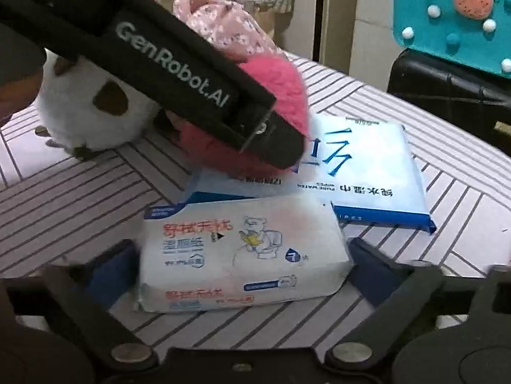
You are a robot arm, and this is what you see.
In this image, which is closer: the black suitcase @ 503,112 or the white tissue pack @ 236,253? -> Looks like the white tissue pack.
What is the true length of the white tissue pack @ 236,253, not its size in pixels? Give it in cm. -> 7.8 centimeters end to end.
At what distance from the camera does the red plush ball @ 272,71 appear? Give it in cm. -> Maybe 17.0 centimeters.
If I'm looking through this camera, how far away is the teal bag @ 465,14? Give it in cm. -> Looks like 57.1 centimeters.
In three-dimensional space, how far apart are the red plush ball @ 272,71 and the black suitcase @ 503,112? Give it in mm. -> 628 millimeters
